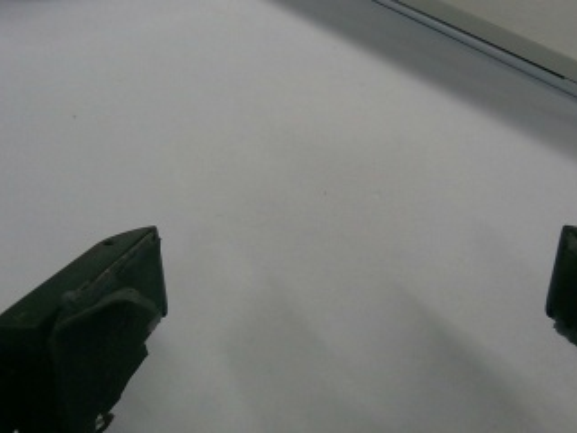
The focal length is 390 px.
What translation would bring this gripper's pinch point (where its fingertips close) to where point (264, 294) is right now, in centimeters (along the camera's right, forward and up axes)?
(-2.6, 1.7, -1.9)

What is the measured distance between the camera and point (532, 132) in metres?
0.17

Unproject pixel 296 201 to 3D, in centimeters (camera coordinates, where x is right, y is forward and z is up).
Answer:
(0.3, 14.9, 0.6)

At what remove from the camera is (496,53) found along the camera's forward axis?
0.19 metres

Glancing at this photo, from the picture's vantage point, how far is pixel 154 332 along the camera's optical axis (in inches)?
4.79

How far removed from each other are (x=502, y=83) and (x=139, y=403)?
0.20 meters

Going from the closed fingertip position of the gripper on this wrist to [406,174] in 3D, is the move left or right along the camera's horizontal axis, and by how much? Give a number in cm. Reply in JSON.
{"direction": "right", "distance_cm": 3.0}

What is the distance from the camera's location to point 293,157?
0.16 m

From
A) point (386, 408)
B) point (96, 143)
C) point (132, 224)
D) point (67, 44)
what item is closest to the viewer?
point (386, 408)

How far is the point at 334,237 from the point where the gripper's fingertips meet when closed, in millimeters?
28

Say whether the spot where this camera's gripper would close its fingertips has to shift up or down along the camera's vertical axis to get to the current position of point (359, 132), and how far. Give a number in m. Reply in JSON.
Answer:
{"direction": "up", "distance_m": 0.043}

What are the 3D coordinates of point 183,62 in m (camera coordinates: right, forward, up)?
(-0.052, 0.197, 0.076)

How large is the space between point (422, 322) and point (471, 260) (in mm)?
30

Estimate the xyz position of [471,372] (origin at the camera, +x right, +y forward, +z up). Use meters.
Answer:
(0.055, 0.112, -0.047)

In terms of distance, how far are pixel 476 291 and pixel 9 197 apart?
0.17m

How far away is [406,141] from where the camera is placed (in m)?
0.17

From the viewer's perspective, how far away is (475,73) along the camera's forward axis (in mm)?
192

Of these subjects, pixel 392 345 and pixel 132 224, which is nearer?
pixel 392 345

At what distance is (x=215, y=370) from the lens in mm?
115

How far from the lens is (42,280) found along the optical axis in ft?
0.43

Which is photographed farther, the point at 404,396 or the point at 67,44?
the point at 67,44

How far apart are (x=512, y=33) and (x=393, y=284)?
147 millimetres

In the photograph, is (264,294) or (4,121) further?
(4,121)

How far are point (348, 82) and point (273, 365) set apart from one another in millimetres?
135

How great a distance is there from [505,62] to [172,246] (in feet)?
0.61

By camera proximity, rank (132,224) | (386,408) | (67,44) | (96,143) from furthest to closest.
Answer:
(67,44)
(96,143)
(132,224)
(386,408)

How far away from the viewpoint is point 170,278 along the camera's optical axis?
132 millimetres
